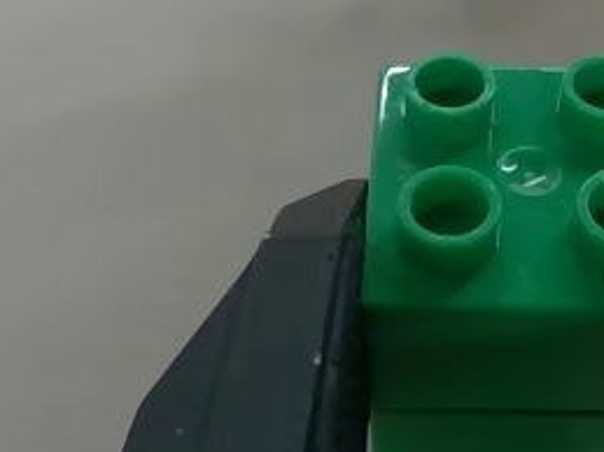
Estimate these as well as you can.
(1) Less than 3.9 centimeters from the camera: is that where the spot at pixel (197, 448) is? True or false?
Solution: false
(2) Depth estimate for the spot at pixel (318, 245), please. Roughly is fine.
Solution: 8 centimeters.
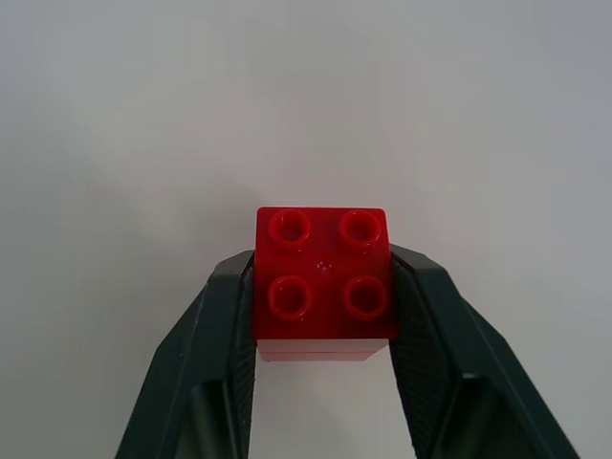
(3) Less than 20 centimeters from the camera: is that where the spot at pixel (276, 231) is? True or false?
Solution: true
(4) Depth estimate for the spot at pixel (443, 297), please. Roughly is fine.
Solution: 7 centimeters.
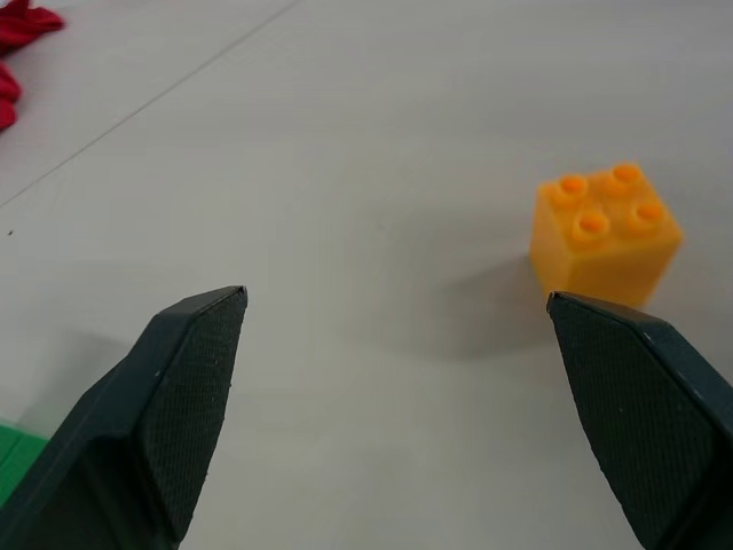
(5) Less than 6 centimeters from the camera: is that where the spot at pixel (222, 299) is? True or false?
Solution: false
(6) Depth estimate for the spot at pixel (87, 403), please. Roughly is fine.
Solution: 6 centimeters.
